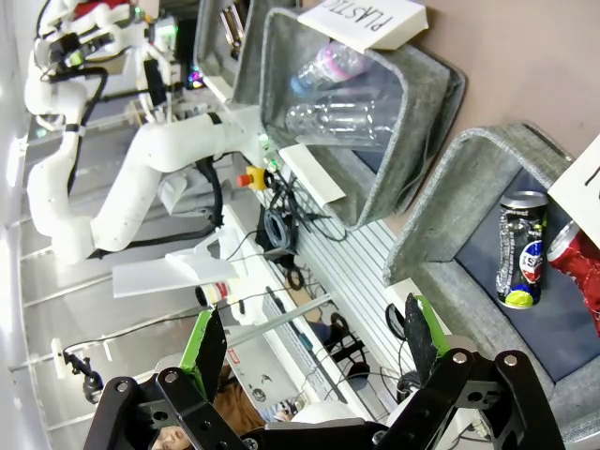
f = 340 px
**Question:** I'd like the distance from the camera to the point at (411, 241).
**Answer:** 34.9 cm

**Question:** Check which of the point at (476, 40) and the red can near (583, 267) is farther from the camera.
**Answer:** the point at (476, 40)

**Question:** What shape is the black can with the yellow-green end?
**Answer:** It is a cylinder.

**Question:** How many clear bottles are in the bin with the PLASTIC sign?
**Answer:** Two bottles.

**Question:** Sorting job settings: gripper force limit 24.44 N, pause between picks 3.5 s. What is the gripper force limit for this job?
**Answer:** The gripper force limit is 24.44 N.

**Question:** Is the point at (516, 139) set back farther from the camera than the point at (48, 416)?
**Answer:** nope

**Question:** Which is more close to camera, the point at (293, 373) or the point at (13, 219)?
**Answer:** the point at (293, 373)

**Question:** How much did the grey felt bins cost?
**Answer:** I can't tell what the bins cost from the photo.

